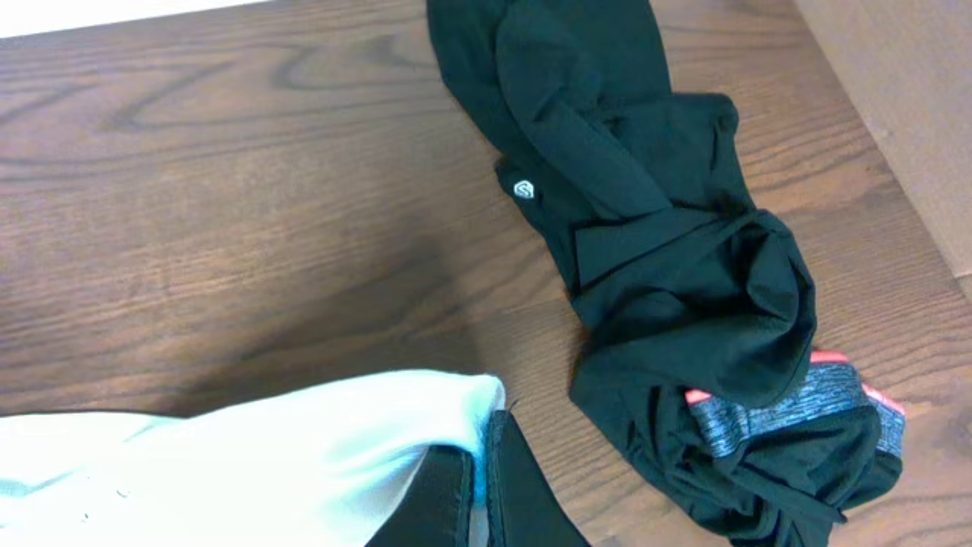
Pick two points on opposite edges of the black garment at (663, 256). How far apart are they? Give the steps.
Actual size ≈ 16.1 cm
Endpoints: (570, 294), (769, 214)
Size in pixels = √((769 - 570)² + (294 - 214)²) = 214 px
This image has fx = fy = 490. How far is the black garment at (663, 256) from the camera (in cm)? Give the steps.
Depth = focal length · actual size / size in pixels = 490 · 16.1 / 214 = 36.9 cm
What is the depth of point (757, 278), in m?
0.344
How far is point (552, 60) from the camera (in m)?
0.411
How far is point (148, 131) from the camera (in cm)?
41.3
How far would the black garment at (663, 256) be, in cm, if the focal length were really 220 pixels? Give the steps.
Depth = focal length · actual size / size in pixels = 220 · 16.1 / 214 = 16.6 cm
